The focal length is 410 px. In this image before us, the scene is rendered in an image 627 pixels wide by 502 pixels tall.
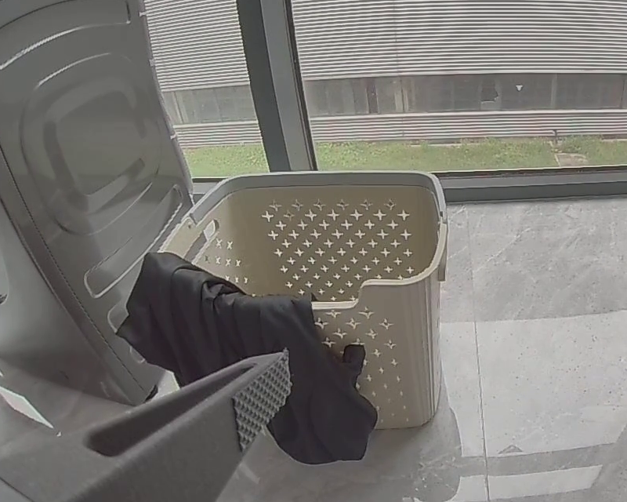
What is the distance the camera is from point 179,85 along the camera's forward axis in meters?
1.231

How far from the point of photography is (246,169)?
1.364 m

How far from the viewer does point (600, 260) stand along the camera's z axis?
820 millimetres

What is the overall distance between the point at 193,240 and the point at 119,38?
15.15 inches

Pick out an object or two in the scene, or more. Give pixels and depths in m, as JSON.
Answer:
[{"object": "garment", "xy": [230, 336], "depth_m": 0.528}, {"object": "basket", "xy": [341, 258], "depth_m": 0.768}]

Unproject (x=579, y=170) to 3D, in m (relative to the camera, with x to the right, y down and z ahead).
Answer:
(0.806, -0.224, 1.052)

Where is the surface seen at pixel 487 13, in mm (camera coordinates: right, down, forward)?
(421, -609, 860)

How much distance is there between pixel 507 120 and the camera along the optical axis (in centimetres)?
103.1

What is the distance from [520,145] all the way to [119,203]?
103.2 cm

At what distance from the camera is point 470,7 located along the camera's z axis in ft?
2.833

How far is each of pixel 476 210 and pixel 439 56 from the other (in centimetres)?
45.5

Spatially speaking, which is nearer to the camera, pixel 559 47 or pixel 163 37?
pixel 559 47

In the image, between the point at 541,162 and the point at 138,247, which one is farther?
the point at 541,162

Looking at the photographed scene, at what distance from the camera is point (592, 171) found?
3.380 ft

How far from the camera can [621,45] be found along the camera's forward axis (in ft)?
2.583

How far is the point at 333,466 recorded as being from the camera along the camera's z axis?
0.660 meters

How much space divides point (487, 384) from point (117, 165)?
75.4 centimetres

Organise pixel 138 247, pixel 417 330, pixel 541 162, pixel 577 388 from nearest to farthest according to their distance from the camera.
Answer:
1. pixel 417 330
2. pixel 577 388
3. pixel 138 247
4. pixel 541 162
